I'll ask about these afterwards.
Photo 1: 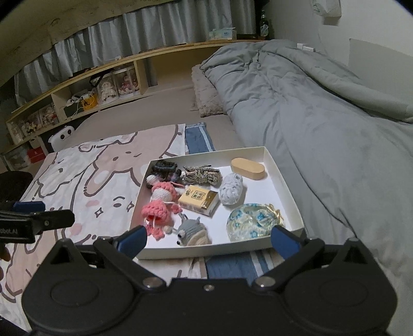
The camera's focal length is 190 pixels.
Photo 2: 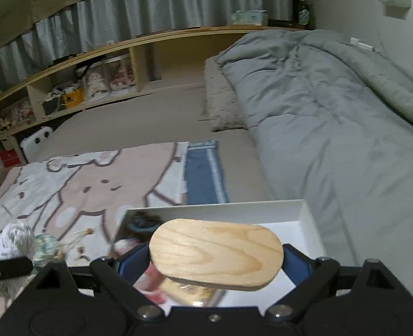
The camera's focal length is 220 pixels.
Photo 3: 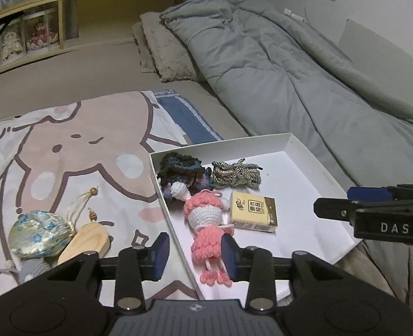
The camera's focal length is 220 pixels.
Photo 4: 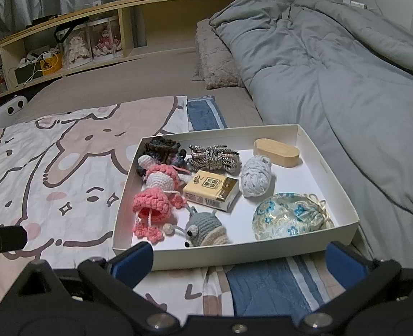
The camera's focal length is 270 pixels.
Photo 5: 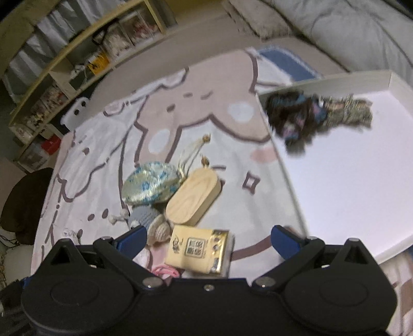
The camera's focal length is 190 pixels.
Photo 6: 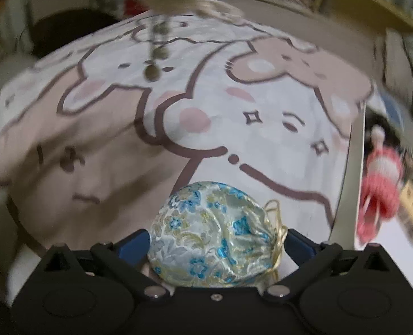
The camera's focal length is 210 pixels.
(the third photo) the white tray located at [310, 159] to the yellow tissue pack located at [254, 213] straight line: 8.1 inches
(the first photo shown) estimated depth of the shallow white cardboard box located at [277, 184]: 17.0 inches
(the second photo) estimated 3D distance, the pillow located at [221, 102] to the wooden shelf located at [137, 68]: 22.1 inches
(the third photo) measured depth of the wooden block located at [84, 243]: 10.0 inches
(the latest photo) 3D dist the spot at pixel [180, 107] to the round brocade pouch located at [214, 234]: 7.5 inches
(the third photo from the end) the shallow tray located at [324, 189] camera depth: 16.1 inches
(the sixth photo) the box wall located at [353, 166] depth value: 8.4 inches
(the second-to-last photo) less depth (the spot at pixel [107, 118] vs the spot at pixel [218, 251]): The spot at pixel [218, 251]
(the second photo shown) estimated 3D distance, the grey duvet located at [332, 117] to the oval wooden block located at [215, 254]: 18.3 inches
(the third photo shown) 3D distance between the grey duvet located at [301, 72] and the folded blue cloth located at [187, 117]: 13.8 inches
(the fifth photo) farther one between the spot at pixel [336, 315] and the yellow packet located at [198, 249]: The yellow packet located at [198, 249]
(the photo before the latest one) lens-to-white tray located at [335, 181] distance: 8.3 inches
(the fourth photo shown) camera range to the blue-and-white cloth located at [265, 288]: 11.6 inches
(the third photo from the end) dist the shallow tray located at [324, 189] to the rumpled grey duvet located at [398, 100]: 8.5 inches
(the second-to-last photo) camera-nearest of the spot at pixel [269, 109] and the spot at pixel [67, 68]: The spot at pixel [269, 109]
